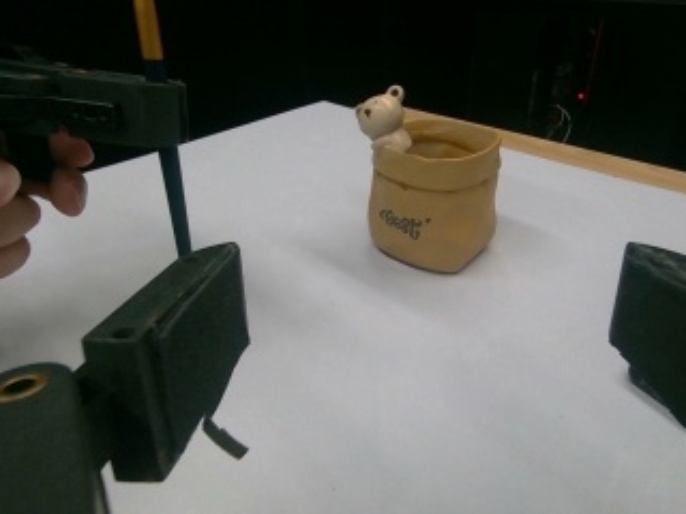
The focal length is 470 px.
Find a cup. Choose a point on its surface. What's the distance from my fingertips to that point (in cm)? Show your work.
Where the fingertips would meet: at (427, 284), depth ≈ 11.2 cm
Cup: at (431, 198), depth ≈ 26.6 cm
Forward = object depth - fingertip depth = 26.6 - 11.2 = 15.4 cm
Right of the fingertips ≈ 1.5 cm
Down from the fingertips ≈ -4.0 cm
Straight-line distance = sqrt(forward^2 + right^2 + down^2) = sqrt(15.4^2 + 1.5^2 + (-4.0)^2) = 16.0 cm
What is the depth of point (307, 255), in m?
0.320
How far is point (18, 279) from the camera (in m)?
0.307
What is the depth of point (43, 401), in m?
0.057
